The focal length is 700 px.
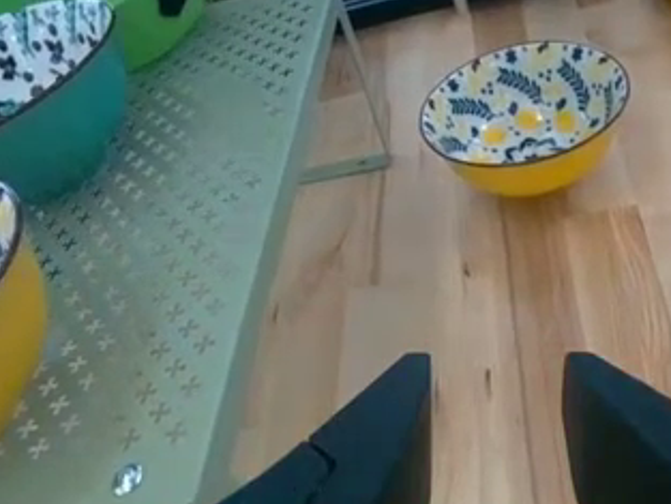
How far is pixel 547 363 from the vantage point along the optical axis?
0.331 m

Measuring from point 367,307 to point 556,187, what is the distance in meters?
0.127

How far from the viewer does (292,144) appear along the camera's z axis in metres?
0.296

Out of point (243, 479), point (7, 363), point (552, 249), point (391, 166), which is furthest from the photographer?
point (391, 166)

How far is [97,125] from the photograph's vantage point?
12.03 inches

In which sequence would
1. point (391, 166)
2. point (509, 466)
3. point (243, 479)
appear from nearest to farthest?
point (509, 466) < point (243, 479) < point (391, 166)

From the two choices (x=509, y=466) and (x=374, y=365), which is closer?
(x=509, y=466)

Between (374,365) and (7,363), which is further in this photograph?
(374,365)

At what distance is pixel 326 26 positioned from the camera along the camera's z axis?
368 mm

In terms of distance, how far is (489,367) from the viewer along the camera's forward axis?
1.124 ft

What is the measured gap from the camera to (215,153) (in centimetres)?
31.0

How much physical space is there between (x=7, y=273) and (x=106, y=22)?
160 millimetres

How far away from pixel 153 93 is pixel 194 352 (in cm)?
18.6

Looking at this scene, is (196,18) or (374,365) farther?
(196,18)

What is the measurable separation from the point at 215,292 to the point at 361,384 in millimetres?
142

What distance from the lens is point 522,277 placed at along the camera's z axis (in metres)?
0.375

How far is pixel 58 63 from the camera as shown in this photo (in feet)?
1.183

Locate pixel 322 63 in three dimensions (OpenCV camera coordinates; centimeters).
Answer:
(-0.5, -9.3, 34.9)

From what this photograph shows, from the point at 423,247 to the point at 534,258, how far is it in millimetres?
70

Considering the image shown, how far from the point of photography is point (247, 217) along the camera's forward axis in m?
0.269

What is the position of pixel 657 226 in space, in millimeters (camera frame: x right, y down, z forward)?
(178, -14, 365)

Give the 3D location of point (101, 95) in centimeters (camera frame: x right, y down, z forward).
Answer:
(-9.3, -6.3, 30.0)

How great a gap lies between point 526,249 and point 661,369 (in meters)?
0.108
